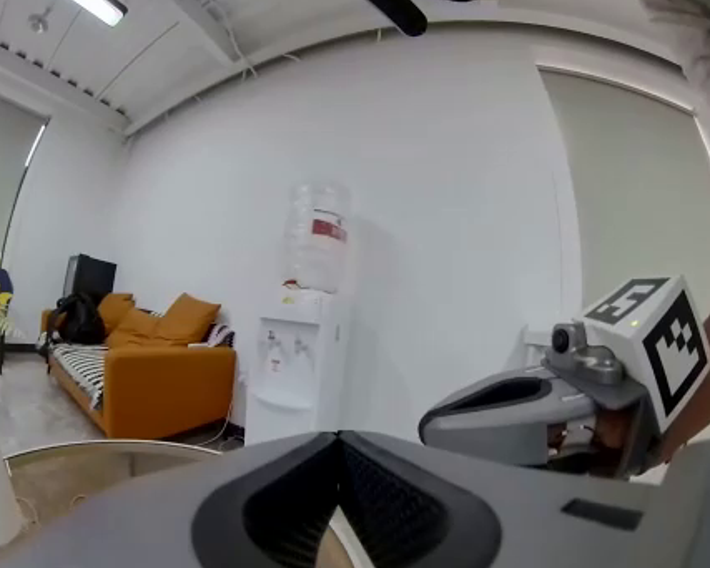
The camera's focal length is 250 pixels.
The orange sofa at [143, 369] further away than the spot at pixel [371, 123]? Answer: No.
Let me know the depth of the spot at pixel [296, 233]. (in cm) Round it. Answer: 97 cm.
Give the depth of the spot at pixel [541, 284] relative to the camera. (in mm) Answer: 937 mm.
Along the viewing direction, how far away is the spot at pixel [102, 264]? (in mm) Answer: 1792 mm.
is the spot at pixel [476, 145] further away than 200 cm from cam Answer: No.
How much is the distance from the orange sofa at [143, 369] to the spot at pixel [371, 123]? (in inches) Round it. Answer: 65 in.
